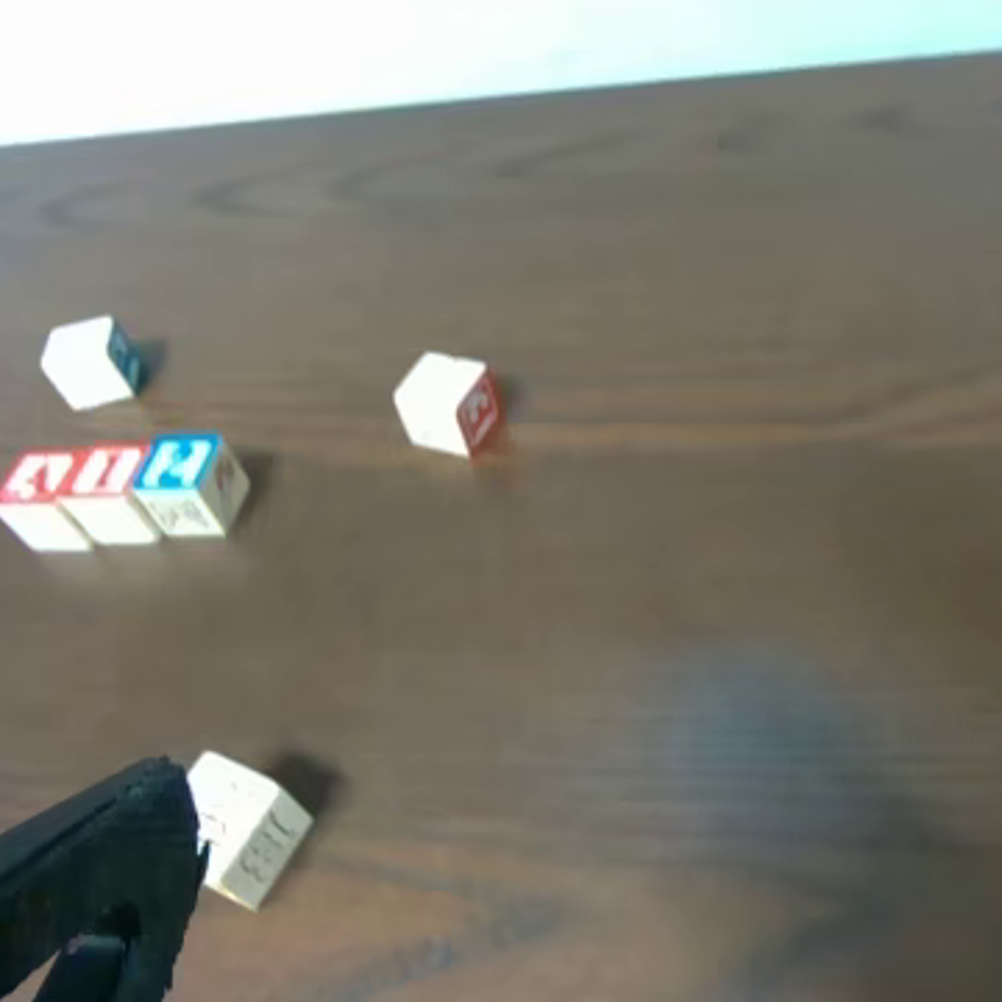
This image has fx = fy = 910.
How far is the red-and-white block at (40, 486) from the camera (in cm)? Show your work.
Physical size ≈ 4.1 cm
Edges: (40, 452), (40, 549)
Size in pixels = 549 - 452 = 97 px
Distance from the camera = focal length × physical size / size in pixels = 910 × 4.1 / 97 = 38.5 cm
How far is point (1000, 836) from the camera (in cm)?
26.1
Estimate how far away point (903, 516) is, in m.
0.340
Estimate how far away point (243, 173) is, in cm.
58.9
